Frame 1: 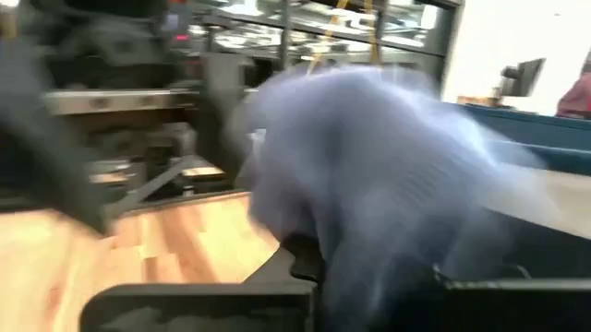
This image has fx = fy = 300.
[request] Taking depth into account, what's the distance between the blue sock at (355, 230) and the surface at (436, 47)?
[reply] ~421.9 centimeters
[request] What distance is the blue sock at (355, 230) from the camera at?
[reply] ~7.2 centimeters
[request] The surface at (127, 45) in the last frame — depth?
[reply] ~14.2 centimeters
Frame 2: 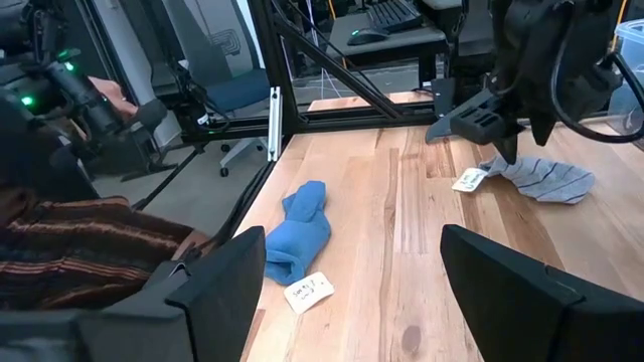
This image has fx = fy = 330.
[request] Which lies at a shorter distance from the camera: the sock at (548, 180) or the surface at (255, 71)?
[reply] the sock at (548, 180)
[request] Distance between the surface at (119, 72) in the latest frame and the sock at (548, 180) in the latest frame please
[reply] ~270.3 centimeters
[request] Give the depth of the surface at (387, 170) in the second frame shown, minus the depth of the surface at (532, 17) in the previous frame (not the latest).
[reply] -288.8 centimeters
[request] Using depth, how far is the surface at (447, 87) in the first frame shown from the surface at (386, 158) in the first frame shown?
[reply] ~435.3 centimeters
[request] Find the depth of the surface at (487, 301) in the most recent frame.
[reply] ~8.1 centimeters
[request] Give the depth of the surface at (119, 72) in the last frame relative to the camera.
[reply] ~230.0 centimeters
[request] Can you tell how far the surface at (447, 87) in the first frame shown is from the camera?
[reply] ~386.1 centimeters
